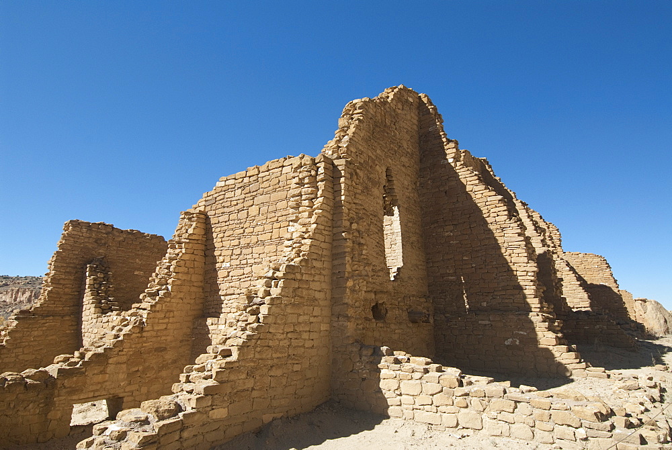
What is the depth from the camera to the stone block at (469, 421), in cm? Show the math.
Opposite edges: (458, 420), (482, 420)
True size across the view ≈ 35.6 cm
Size in the image = 482 - 458 = 24 px
Focal length ≈ 390 px
Depth = focal length × true size / size in the image = 390 × 35.6 / 24 = 578.5 cm
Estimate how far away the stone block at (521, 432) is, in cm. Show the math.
Opposite edges: (509, 430), (533, 434)
True size across the view ≈ 33.2 cm
Size in the image = √((533 - 509)² + (434 - 430)²) = 24 px
Depth = focal length × true size / size in the image = 390 × 33.2 / 24 = 539.5 cm
